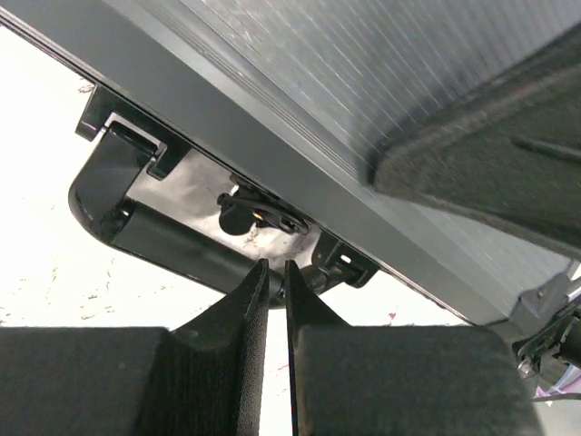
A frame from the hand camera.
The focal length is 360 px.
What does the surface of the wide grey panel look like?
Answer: It is covered in fine parallel lines, giving it a ribbed look.
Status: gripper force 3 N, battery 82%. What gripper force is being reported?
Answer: The reported gripper force is 3 N.
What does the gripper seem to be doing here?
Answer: It seems to be reaching for or taking hold of the black handle on the side of the grey panel.
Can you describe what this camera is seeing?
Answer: A grey panel with a metallic-looking edge runs diagonally across the view, with a black handle attached along its side. Black gripper fingers reach in from the bottom, and another large dark object covers part of the panel at the upper right. The background is mostly a pale, speckled surface.
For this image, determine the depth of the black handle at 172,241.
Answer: 6.5 inches
